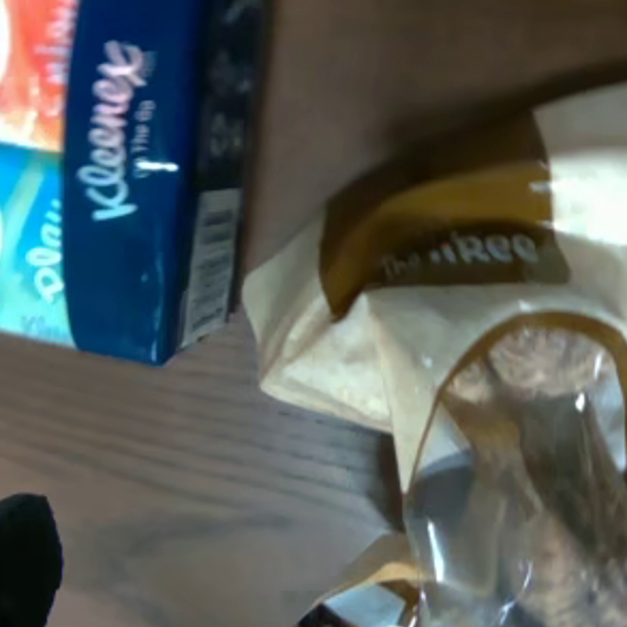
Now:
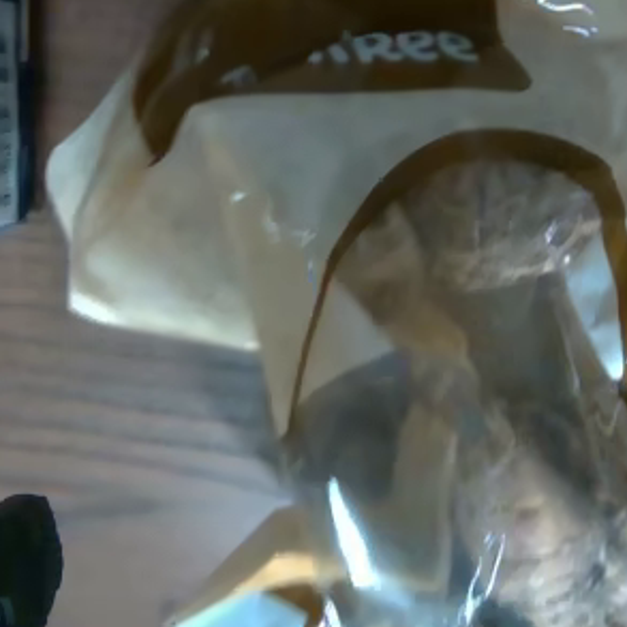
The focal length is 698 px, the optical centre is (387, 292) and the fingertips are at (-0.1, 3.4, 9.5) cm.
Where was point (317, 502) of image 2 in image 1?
[420, 535]
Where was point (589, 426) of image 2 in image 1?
[595, 498]
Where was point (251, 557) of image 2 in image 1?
[372, 562]
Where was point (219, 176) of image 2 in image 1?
[377, 335]
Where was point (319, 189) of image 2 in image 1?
[435, 346]
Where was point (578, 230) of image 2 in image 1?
[599, 369]
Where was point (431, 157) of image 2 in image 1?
[503, 327]
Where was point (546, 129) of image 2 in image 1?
[578, 308]
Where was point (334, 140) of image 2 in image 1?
[446, 316]
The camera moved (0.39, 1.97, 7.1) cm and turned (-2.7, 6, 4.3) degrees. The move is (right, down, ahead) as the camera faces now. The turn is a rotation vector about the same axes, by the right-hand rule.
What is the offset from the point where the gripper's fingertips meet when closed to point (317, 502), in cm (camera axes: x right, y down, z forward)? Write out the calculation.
In image 1: (420, 535)
Lens distortion: small
Without the rotation = (420, 535) rotated by (2.7, -6, -4.3) degrees = (364, 498)
Parallax in x = 364 - 317 = 47 px
Pixels from centre = 364 - 387 = -23 px
Depth = (focal length * move right - pixels from centre * move ahead) / parallax = (698 * 0.39 - (-23) * 7.1) / 47 = (272.22 - (-163.3)) / 47 = 435.52 / 47 = 9.3 cm
Right of the camera = (x - centre x) * depth / focal length = (317 - 387) * 9.3 / 698 = -0.9 cm
Down from the camera = (y - centre y) * depth / focal length = (502 - 292) * 9.3 / 698 = 2.8 cm
From the fingertips = (right, down, depth) - fingertips = (-0.9, 2.8, 9.3) - (-0.1, 3.4, 9.5) = (-0.8, -0.6, -0.2) cm
Would the fingertips close on that exact spot? yes
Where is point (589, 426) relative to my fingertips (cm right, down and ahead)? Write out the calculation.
In image 1: (595, 498)
Lens distortion: small
Without the rotation = (595, 498) rotated by (2.7, -6, -4.3) degrees = (529, 445)
Parallax in x = 529 - 589 = -60 px
Pixels from centre = 529 - 387 = 142 px
Depth = (focal length * move right - pixels from centre * move ahead) / parallax = (698 * 0.39 - 142 * 7.1) / (-60) = (272.22 - 1008.2) / (-60) = -735.98 / (-60) = 12.3 cm
Right of the camera = (x - centre x) * depth / focal length = (589 - 387) * 12.3 / 698 = 3.6 cm
Down from the camera = (y - centre y) * depth / focal length = (426 - 292) * 12.3 / 698 = 2.4 cm
From the fingertips = (right, down, depth) - fingertips = (3.6, 2.4, 12.3) - (-0.1, 3.4, 9.5) = (3.7, -1.0, 2.8) cm
Would the fingertips close on that exact spot? no
